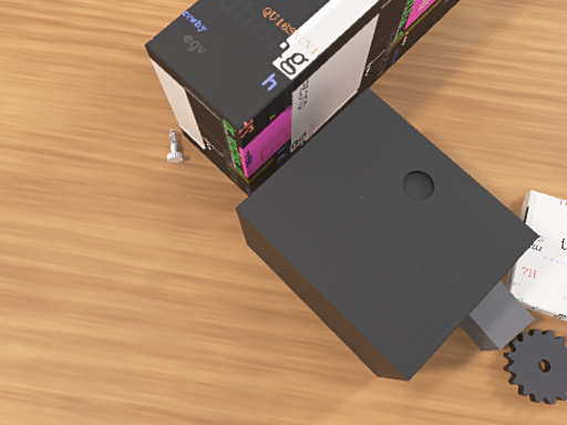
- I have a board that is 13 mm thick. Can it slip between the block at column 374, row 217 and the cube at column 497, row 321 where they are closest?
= No.
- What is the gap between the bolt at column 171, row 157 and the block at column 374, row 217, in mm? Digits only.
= 67
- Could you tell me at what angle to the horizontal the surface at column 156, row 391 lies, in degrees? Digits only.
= 0
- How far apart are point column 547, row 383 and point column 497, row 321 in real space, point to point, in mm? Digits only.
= 49
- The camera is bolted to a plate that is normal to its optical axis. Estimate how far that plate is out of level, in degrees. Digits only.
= 16
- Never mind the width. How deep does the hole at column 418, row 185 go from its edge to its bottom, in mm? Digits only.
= 3
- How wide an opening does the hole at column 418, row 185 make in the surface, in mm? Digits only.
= 15
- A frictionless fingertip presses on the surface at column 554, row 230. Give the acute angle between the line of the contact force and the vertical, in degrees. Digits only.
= 0
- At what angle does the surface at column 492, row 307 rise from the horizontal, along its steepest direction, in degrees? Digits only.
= 0
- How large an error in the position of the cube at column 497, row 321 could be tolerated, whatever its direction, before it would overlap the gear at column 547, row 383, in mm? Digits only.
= 6
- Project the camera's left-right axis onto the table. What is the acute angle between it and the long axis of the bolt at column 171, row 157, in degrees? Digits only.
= 81
